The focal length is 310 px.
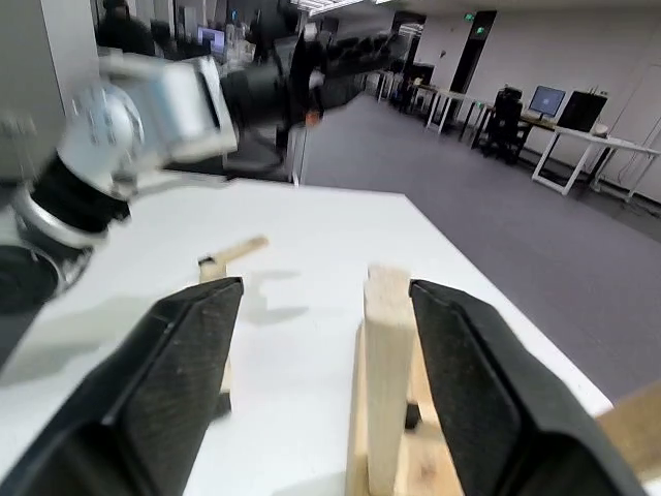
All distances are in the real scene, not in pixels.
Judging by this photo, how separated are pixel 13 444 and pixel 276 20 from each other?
40.3 cm

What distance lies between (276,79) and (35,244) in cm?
22.8

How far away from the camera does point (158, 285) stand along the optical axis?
0.424 m

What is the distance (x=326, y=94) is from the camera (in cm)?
28.3

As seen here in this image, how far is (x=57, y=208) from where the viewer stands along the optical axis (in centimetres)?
23.9

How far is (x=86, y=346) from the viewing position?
0.330 m

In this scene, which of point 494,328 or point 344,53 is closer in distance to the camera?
point 494,328

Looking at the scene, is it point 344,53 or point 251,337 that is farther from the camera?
point 251,337

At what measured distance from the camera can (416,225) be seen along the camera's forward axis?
771mm

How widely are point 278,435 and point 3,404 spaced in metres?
0.241

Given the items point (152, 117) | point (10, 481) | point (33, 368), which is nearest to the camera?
point (10, 481)

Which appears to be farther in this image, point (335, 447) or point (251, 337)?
point (251, 337)

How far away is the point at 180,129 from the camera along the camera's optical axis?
234mm

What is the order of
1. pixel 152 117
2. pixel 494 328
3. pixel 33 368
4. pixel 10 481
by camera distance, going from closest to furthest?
1. pixel 10 481
2. pixel 494 328
3. pixel 152 117
4. pixel 33 368

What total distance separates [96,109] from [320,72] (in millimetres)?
169

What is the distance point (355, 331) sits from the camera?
422 mm

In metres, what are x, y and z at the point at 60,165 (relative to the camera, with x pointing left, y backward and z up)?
(0.201, -0.234, 0.075)

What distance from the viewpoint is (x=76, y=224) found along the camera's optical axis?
0.818 ft

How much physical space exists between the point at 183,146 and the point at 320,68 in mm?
125

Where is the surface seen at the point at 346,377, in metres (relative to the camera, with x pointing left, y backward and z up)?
(-0.021, -0.356, -0.127)

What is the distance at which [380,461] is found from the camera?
0.716 ft

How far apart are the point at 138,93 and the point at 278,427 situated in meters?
0.300

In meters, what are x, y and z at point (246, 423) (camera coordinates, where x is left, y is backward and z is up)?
(0.077, -0.295, -0.148)
